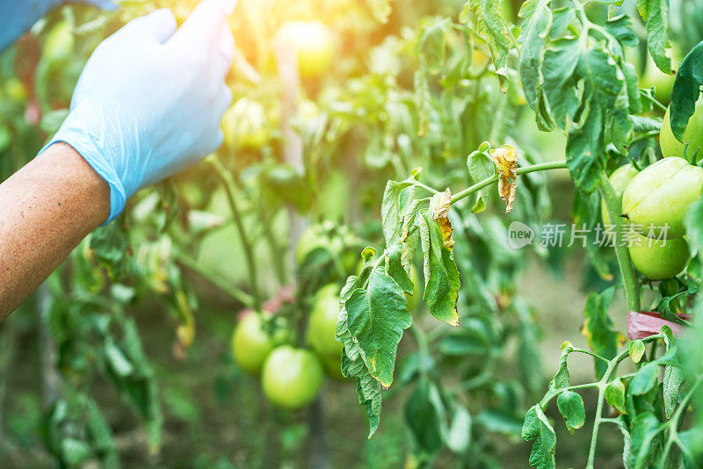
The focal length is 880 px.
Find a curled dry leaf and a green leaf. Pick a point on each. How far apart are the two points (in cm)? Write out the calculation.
Curled dry leaf: at (506, 173), depth: about 58.5 cm
Green leaf: at (378, 322), depth: about 56.2 cm
Offset across the image: about 12.9 cm
Depth offset = 58.5 - 56.2 = 2.3 cm
Total distance = sqrt(offset across the image^2 + depth offset^2) = sqrt(12.9^2 + 2.3^2) = 13.1 cm
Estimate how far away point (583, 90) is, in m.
0.529
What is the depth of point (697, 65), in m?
0.545
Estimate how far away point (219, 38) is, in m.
0.785
